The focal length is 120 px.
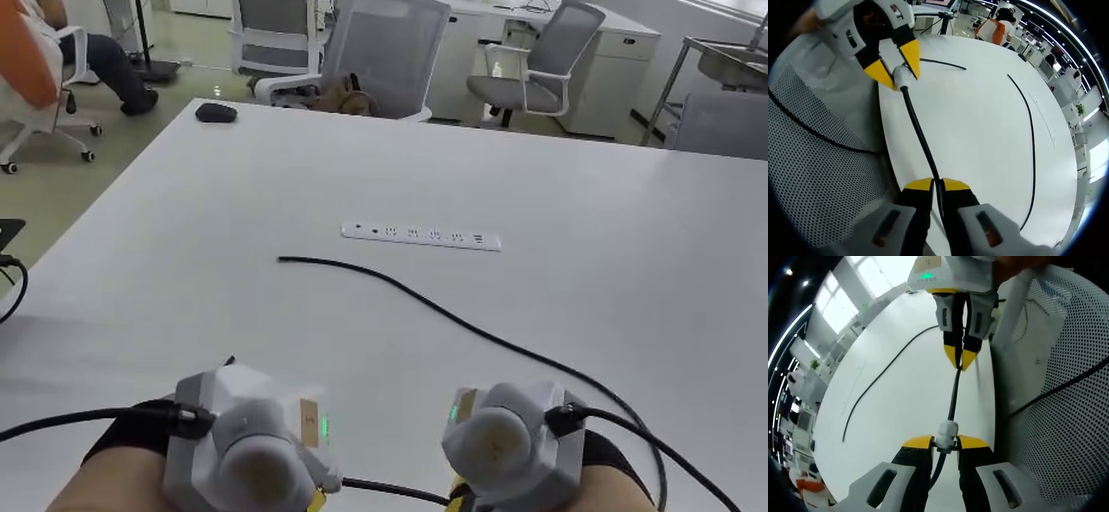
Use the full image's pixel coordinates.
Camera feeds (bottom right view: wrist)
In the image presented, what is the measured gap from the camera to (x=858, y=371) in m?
0.523

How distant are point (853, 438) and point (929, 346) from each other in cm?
41.1

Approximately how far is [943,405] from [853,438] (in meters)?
0.332

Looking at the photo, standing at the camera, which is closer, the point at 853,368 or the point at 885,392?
the point at 885,392

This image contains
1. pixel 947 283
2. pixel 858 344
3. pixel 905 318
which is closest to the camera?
pixel 947 283

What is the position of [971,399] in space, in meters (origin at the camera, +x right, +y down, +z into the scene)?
(0.065, 0.030, 0.236)

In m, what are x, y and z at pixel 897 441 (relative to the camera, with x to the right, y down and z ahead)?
(-0.097, 0.133, 0.248)

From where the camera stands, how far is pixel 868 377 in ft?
1.445

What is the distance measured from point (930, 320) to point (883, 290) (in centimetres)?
238.4

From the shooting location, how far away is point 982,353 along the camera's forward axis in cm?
28.3

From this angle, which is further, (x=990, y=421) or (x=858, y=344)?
(x=858, y=344)

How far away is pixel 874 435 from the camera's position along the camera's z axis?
0.919 ft

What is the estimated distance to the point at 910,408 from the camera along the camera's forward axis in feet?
0.926

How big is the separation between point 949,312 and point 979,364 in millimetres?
163

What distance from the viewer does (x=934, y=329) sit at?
1.406 ft

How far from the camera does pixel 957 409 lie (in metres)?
0.237

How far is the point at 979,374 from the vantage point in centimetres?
25.7

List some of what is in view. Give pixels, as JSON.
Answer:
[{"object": "small white cable gland", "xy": [947, 430]}]
